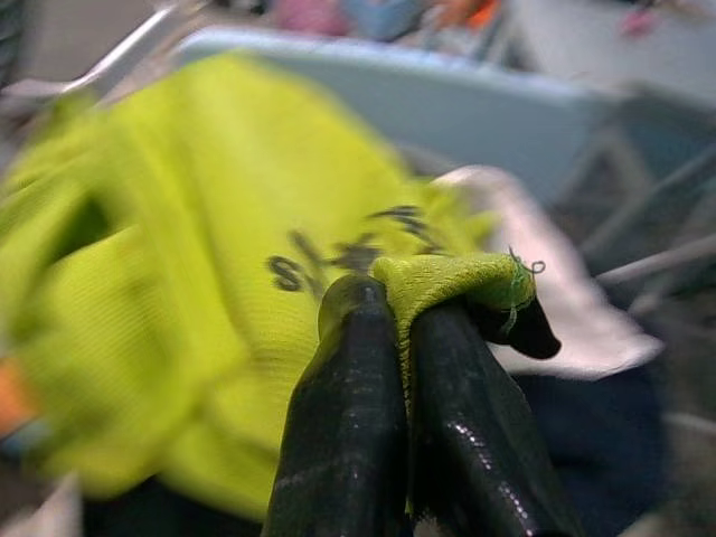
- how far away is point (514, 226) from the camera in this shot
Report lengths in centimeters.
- about 33.4 centimeters
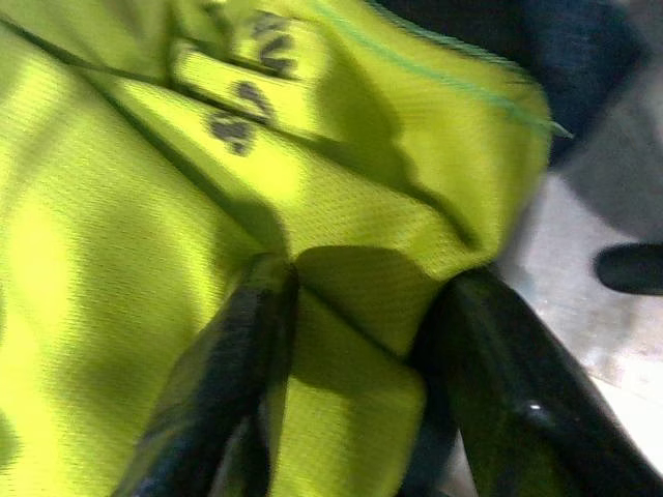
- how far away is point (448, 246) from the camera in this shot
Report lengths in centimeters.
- about 8.3 centimeters
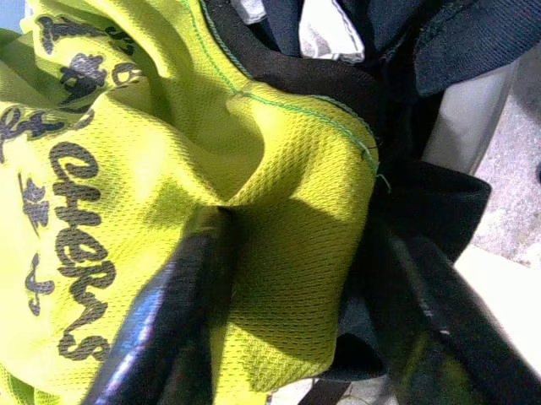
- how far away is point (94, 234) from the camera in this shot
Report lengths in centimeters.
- about 9.9 centimeters
